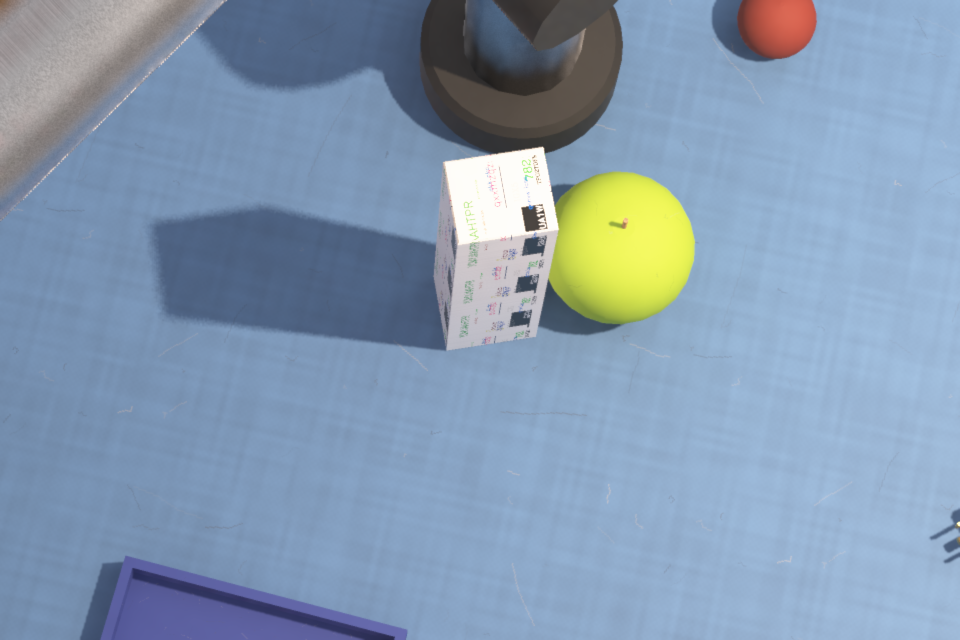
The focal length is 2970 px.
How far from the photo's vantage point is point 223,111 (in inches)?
58.64

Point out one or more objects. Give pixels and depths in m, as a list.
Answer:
- ball (776,26): 1.474 m

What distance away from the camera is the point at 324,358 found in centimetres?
145.6

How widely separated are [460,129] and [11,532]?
0.30 meters

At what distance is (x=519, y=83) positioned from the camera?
56.90 inches

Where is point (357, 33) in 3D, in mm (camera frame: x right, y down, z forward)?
(-62, -145, 1504)

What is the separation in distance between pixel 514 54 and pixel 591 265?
107mm

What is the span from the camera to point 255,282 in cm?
146.6

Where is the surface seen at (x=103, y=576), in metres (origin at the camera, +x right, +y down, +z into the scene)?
(-0.180, 0.123, 1.423)

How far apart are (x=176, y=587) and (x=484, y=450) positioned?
16.3cm

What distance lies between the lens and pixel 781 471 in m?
1.45

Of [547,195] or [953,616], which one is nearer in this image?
[547,195]

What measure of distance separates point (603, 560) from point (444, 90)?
24.3 cm

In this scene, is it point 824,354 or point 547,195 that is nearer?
point 547,195

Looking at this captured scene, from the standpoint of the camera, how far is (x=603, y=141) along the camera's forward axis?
149.3cm

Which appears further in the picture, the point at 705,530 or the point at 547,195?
the point at 705,530

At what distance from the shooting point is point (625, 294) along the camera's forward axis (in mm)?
1413

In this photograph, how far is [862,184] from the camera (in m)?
1.49
